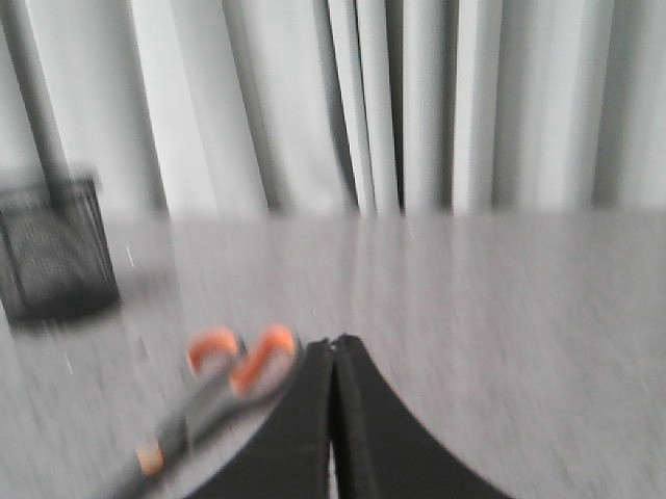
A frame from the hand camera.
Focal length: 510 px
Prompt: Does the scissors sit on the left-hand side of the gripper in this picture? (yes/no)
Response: Yes.

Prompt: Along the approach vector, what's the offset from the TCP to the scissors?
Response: 0.138 m.

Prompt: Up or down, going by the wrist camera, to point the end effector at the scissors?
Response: Down.

